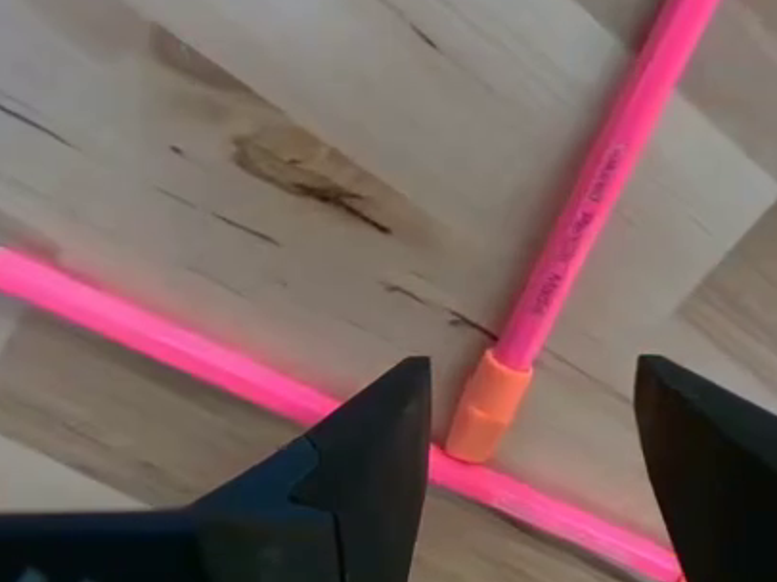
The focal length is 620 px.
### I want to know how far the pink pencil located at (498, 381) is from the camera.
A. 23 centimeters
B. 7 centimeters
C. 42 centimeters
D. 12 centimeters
D. 12 centimeters

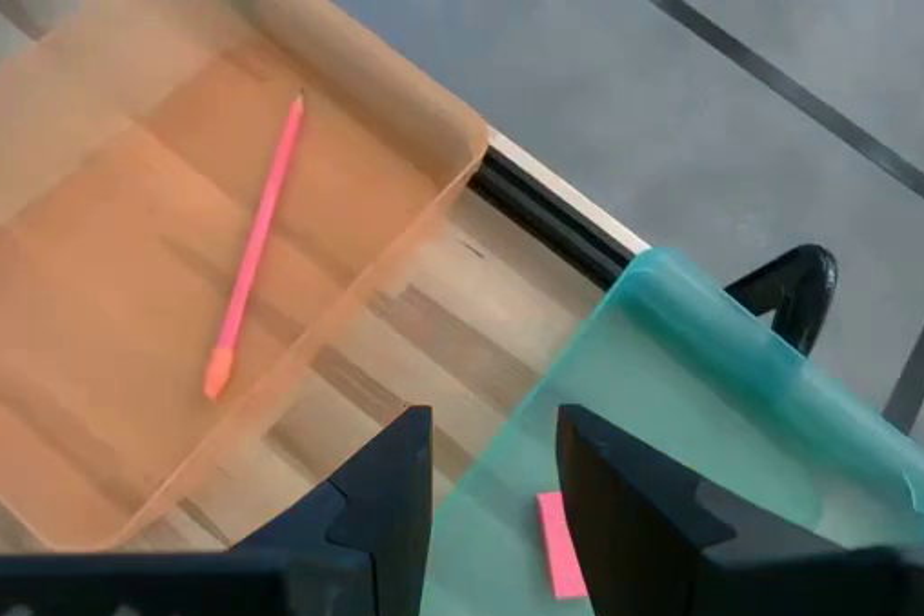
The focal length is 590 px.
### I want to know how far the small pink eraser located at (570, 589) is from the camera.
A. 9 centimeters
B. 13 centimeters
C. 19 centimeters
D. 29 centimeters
D. 29 centimeters

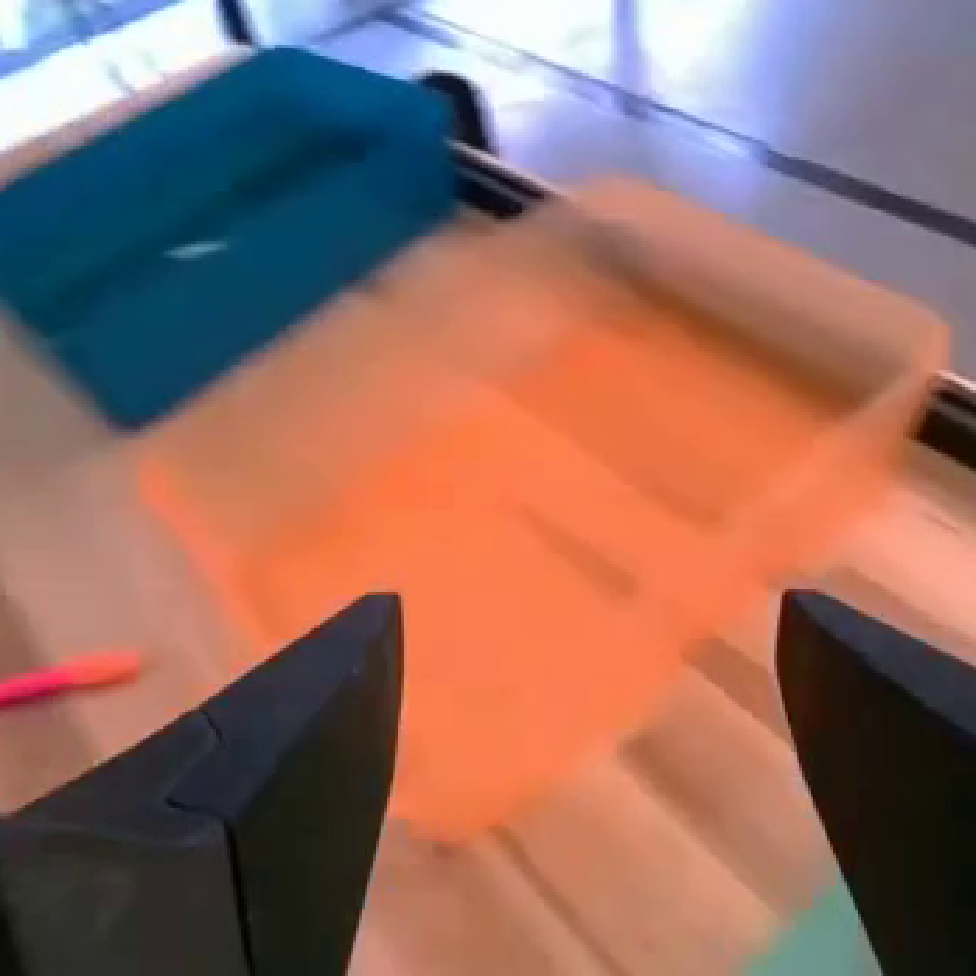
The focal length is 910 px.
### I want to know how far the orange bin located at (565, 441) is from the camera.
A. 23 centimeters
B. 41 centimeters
B. 41 centimeters

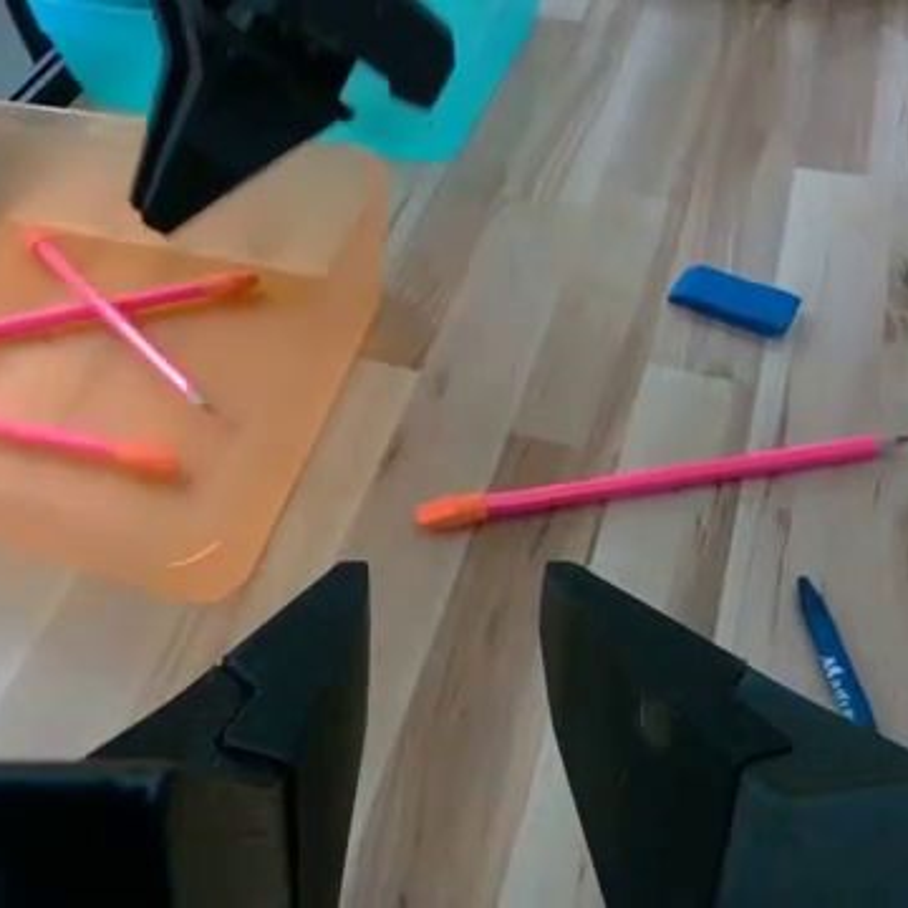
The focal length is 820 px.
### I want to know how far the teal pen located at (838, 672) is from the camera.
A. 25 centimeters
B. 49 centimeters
A. 25 centimeters

